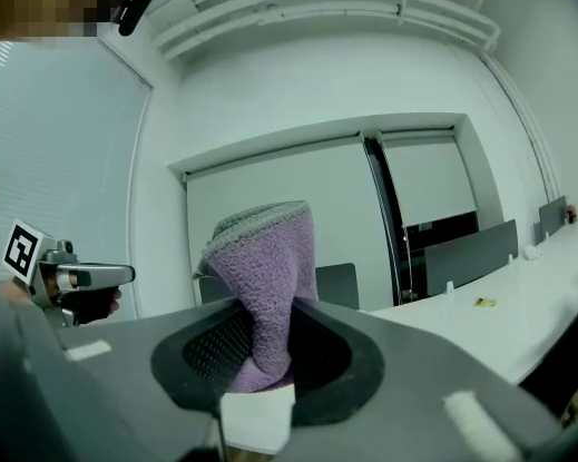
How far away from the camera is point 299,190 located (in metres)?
1.022

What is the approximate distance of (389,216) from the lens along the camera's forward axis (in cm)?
98.9

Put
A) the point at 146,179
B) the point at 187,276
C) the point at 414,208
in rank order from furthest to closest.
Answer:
the point at 187,276 > the point at 414,208 > the point at 146,179

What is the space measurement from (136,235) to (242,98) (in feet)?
3.737

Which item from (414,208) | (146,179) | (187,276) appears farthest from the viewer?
(187,276)

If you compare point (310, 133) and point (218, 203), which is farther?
point (218, 203)

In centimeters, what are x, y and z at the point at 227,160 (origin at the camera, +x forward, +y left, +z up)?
(110.0, 43.7, 50.4)

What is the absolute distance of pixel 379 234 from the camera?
95.2 cm

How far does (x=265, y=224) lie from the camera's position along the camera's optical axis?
90mm

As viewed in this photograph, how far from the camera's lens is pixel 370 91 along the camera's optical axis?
2.798ft

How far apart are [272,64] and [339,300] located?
1666 mm

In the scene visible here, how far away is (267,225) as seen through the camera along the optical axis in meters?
0.090

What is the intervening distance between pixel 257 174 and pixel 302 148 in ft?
1.122

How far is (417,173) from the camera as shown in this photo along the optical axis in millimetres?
984

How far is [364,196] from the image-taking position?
3.193 ft

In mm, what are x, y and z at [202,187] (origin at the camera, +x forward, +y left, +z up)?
(1114, 635, 314)

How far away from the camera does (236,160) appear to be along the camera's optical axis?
108.9cm

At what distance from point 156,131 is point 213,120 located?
0.434m

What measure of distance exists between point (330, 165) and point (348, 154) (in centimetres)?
14.3

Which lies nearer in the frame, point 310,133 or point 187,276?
point 310,133

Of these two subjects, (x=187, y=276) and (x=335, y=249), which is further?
(x=187, y=276)

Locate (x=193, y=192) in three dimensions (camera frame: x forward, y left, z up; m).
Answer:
(1.121, 0.714, 0.286)

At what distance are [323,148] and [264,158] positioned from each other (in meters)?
0.398
